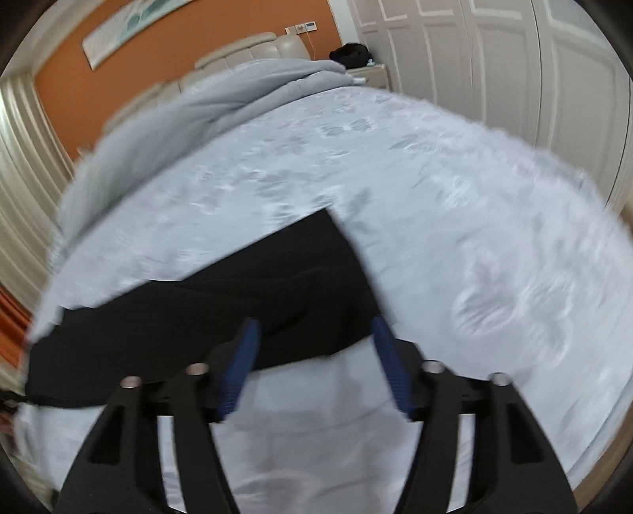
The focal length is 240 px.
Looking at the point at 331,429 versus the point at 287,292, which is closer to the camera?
the point at 331,429

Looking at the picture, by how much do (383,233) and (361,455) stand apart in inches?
7.78

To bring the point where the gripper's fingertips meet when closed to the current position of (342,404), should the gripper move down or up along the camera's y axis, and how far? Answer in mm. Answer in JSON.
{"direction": "down", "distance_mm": 64}

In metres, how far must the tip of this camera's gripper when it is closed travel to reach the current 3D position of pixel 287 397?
0.075

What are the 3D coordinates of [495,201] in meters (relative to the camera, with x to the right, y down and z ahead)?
(0.209, -0.064, 0.219)

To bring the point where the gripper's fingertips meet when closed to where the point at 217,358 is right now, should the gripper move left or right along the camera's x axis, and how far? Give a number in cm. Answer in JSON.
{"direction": "left", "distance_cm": 3.8}

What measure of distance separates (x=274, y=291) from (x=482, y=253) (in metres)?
0.193

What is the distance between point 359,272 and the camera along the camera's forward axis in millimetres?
205

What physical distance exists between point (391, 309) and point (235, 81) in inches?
41.93

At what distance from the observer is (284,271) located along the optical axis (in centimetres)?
22.6

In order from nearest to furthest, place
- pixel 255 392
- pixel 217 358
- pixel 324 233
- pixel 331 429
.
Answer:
pixel 217 358 < pixel 331 429 < pixel 255 392 < pixel 324 233

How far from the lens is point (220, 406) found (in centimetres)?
6.1

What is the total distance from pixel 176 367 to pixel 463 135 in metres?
0.536

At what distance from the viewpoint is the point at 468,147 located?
303 mm

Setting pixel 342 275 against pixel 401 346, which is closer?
pixel 401 346

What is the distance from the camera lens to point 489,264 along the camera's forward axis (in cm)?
17.6

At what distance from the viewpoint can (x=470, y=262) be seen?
18.5 centimetres

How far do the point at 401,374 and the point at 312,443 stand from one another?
0.349 feet

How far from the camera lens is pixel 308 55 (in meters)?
1.253

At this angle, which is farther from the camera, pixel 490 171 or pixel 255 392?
pixel 490 171

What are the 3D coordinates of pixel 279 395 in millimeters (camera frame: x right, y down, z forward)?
(-26, 103, 160)

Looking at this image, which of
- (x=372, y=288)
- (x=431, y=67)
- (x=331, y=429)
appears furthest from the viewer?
(x=431, y=67)

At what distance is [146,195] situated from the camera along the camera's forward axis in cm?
62.2

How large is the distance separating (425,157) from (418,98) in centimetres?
140.8

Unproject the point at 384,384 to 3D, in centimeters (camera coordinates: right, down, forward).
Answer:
(4.8, 8.7, 14.5)

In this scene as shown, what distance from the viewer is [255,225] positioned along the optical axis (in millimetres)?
308

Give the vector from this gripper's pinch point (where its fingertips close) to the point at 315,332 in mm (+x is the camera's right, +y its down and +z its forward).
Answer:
(-1, 21, 53)
